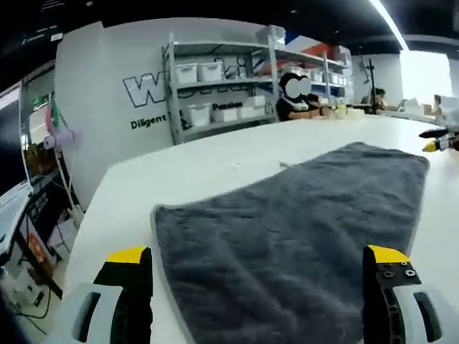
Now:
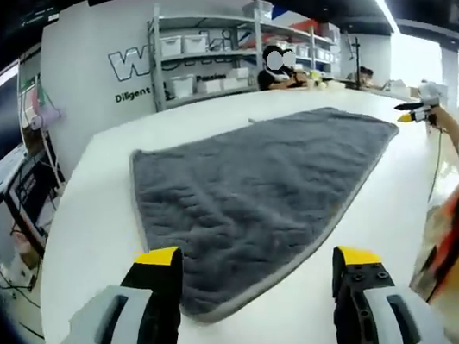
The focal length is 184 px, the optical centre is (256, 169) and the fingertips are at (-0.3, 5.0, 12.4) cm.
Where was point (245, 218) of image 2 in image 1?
[305, 310]
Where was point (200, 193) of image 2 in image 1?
[247, 276]
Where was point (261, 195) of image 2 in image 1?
[317, 276]
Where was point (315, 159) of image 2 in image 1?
[364, 219]
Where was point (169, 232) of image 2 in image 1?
[218, 328]
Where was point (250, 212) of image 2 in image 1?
[310, 302]
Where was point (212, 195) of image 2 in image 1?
[262, 278]
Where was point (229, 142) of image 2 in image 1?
[266, 197]
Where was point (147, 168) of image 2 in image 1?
[175, 230]
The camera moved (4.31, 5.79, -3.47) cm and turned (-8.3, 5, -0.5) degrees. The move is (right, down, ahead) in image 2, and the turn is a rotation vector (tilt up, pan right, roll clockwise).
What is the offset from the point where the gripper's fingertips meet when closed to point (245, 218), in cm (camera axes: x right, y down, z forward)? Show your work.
Match in image 1: (305, 310)
Lens distortion: too large to triangulate
Depth by eye ≈ 18.0 cm
Right of the camera = (x - centre x) × depth / focal length = (245 - 256) × 18.0 / 184 = -1.1 cm
Down from the camera = (y - centre y) × depth / focal length = (218 - 169) × 18.0 / 184 = 4.8 cm
From the fingertips = (right, down, depth) - fingertips = (-1.1, 4.8, 18.0) - (-0.3, 5.0, 12.4) = (-0.8, -0.2, 5.6) cm
Between the fingers? no
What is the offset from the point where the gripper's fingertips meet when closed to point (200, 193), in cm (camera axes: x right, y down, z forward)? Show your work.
Match in image 1: (247, 276)
Lens distortion: too large to triangulate
Depth by eye ≈ 22.0 cm
Right of the camera ≈ -6.9 cm
Down from the camera ≈ 3.0 cm
From the fingertips = (right, down, depth) - fingertips = (-6.9, 3.0, 22.0) - (-0.3, 5.0, 12.4) = (-6.6, -2.0, 9.6) cm
Between the fingers? no
